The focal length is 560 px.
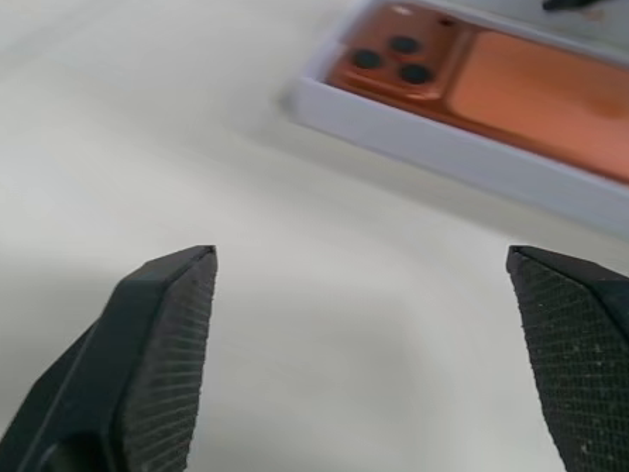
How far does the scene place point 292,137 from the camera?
210 millimetres

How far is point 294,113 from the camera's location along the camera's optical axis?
0.220 metres

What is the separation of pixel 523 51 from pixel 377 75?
0.234ft

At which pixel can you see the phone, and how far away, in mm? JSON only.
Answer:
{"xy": [566, 100], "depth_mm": 210}

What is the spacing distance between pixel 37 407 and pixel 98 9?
0.797ft

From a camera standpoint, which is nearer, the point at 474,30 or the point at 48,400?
the point at 48,400

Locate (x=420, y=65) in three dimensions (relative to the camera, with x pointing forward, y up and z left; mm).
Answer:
(216, 67, -42)

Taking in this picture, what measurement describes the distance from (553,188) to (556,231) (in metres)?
0.015

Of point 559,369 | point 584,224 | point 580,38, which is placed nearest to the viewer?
point 559,369

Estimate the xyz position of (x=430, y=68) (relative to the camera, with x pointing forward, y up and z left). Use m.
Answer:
(0.216, 0.066, -0.046)

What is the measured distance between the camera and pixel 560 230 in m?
0.189

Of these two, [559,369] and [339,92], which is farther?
[339,92]

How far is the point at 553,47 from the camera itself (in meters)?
0.235

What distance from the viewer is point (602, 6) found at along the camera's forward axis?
26.8cm

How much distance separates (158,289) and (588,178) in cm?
16.0

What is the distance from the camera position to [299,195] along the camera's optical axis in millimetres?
190

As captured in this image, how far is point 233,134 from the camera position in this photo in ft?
0.682

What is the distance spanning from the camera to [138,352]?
65 mm
